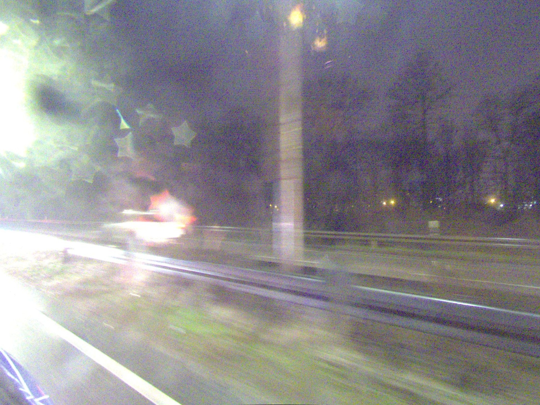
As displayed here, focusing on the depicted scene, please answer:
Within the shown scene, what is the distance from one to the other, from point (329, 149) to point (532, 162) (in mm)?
19208

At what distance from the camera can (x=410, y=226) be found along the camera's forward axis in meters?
17.2

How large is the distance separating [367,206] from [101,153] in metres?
69.1

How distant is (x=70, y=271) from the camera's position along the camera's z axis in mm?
8813

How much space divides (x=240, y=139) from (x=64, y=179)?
31611 mm

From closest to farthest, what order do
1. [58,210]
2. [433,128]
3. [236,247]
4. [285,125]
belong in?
1. [285,125]
2. [236,247]
3. [433,128]
4. [58,210]

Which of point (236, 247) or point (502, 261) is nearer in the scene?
point (502, 261)

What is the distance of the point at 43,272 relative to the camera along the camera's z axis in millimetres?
8213

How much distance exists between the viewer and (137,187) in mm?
40634

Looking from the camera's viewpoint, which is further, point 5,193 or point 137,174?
point 5,193

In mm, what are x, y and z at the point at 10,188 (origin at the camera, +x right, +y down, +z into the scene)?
(-58170, -2978, 77790)

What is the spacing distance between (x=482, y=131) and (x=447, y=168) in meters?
5.49

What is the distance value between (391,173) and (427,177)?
25.5 m

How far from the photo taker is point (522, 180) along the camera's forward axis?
28.2 metres

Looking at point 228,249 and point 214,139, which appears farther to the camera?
point 214,139

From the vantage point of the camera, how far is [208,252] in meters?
14.1

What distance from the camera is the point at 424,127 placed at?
3454 cm

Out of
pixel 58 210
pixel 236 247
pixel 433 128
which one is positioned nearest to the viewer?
pixel 236 247

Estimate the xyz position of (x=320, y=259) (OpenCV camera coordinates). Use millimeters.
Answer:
(1784, 1930, 11739)

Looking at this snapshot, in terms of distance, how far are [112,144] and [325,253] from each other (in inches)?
2857

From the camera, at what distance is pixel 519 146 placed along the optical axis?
968 inches

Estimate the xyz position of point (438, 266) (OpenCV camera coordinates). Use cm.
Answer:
(606, 224, 1186)

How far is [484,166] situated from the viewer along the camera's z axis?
38.5 meters
